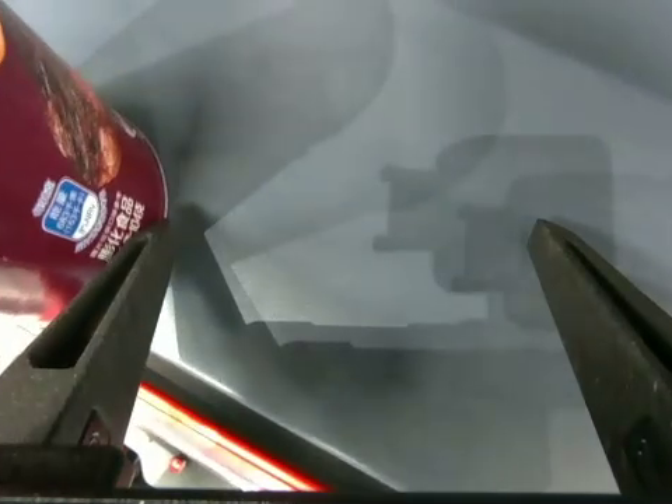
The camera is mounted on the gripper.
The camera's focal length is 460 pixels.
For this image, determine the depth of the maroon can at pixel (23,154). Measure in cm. 8.4
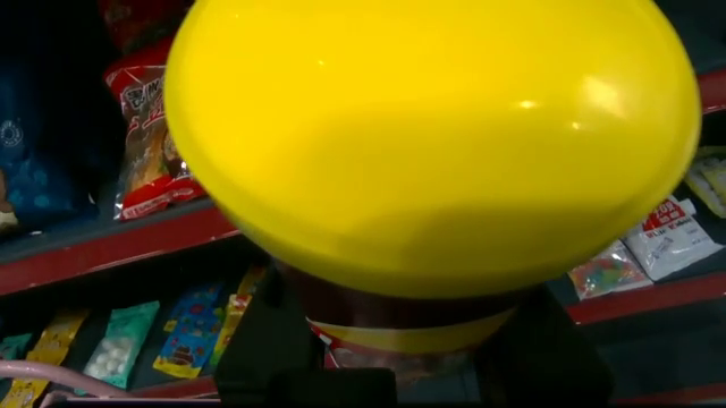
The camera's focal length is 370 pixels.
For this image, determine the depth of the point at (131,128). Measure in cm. 51.3
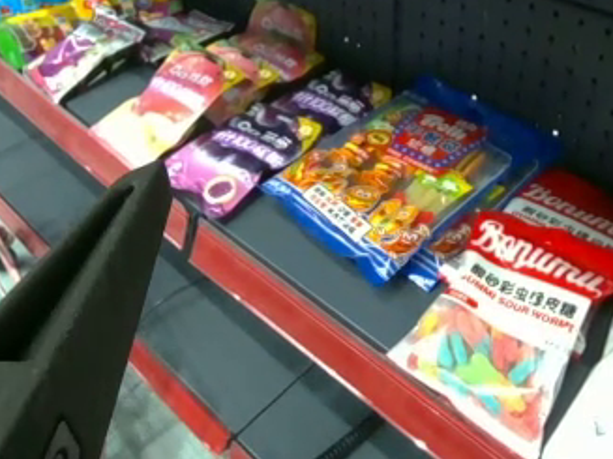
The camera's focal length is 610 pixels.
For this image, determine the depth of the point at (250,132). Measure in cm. 66.4
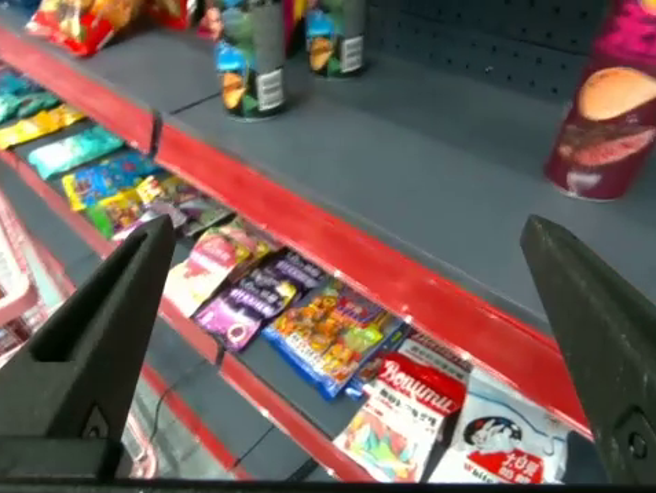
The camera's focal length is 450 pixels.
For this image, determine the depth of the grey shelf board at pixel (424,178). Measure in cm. 38.4
